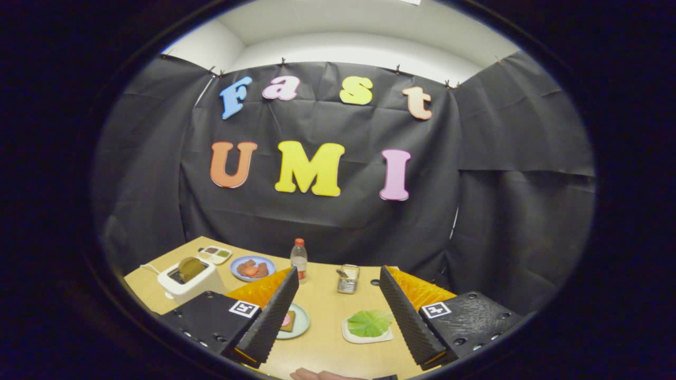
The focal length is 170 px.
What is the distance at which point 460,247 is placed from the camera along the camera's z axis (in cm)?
74.6

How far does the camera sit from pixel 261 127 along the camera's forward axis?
0.830m

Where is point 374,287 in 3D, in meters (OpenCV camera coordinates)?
(0.129, 0.447, 0.595)

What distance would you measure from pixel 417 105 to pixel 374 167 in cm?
55.2

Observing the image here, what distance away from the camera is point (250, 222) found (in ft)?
2.855

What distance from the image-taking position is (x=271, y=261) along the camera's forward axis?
66.4cm

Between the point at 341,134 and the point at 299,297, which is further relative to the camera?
the point at 341,134

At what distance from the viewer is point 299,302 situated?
461 mm

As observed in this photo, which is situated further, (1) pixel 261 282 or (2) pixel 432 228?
(2) pixel 432 228

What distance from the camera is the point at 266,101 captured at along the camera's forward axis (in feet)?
2.668

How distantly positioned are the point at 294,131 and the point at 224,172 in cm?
50.9

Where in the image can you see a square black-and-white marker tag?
(243, 308)

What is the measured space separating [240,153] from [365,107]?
2.585 feet

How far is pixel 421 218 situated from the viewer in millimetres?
905

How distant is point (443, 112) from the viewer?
2.752 feet

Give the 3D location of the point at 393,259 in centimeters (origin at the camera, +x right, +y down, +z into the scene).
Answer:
(31.2, 46.6, 94.4)

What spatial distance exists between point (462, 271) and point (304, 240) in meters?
0.923

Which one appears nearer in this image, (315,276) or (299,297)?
(299,297)

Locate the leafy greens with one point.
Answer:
[368,323]
